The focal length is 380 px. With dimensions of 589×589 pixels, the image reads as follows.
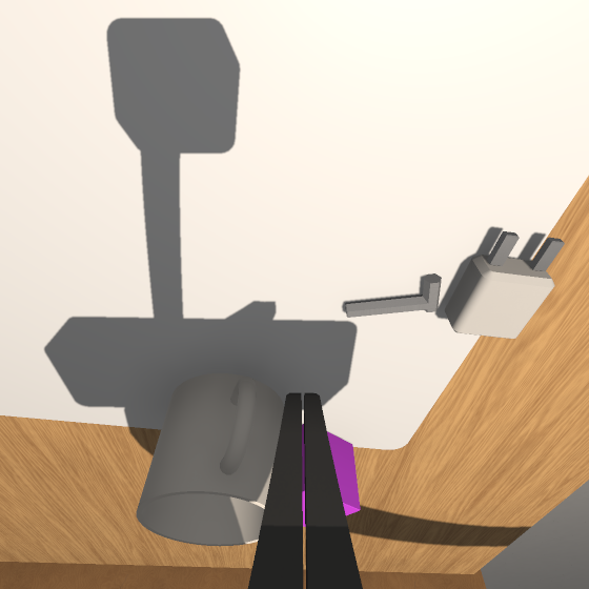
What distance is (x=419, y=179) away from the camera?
16.7 centimetres

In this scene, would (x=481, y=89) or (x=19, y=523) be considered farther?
(x=19, y=523)

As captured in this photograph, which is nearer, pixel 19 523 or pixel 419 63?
pixel 419 63

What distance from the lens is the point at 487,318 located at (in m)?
0.193

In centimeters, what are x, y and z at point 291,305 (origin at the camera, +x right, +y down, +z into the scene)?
(-0.2, 0.6, 21.6)

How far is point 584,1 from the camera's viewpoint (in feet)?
0.417

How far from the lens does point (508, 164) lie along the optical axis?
0.163m

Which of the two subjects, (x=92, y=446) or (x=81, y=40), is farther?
(x=92, y=446)

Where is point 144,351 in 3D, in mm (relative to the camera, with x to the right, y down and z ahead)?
(-96, 37, 243)

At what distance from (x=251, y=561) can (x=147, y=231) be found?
512 mm

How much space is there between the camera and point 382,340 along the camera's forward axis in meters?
0.233

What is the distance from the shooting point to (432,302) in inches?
7.99

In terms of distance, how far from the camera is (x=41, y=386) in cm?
26.7

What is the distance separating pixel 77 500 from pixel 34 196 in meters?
0.353

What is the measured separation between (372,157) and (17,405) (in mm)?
303

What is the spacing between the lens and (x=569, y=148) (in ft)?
0.519
